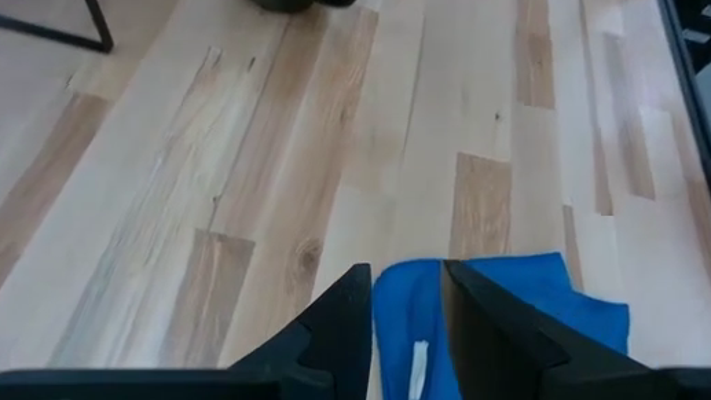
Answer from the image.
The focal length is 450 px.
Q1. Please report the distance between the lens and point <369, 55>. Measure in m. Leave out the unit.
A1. 0.402

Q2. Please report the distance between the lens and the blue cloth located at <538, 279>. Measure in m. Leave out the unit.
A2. 0.309

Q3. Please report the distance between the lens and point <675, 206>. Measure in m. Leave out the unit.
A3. 0.372

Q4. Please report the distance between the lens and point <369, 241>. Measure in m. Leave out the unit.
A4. 0.311

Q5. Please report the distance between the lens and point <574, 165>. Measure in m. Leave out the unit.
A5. 0.377

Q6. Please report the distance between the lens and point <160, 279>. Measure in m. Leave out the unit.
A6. 0.275

